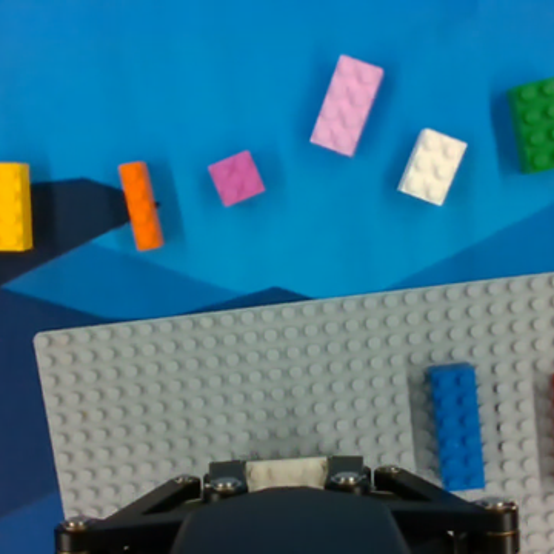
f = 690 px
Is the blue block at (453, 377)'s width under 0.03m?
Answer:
yep
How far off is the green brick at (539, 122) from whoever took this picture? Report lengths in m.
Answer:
0.253m
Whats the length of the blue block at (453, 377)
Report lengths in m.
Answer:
0.049m
